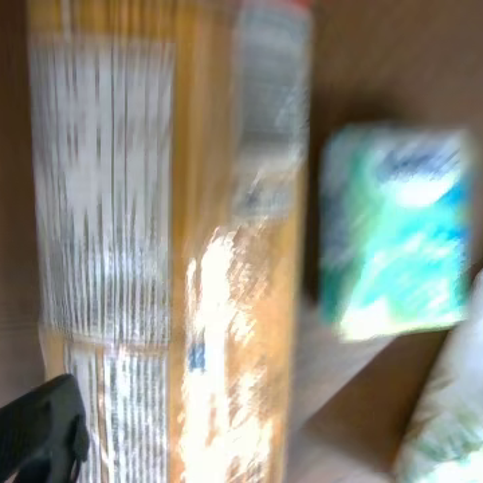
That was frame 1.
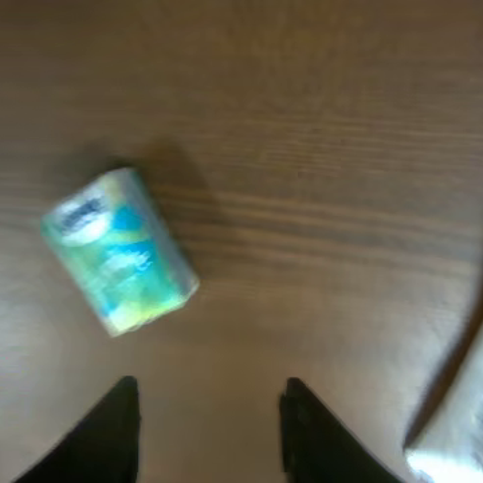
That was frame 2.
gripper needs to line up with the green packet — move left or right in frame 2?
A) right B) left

B

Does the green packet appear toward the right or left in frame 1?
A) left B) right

B

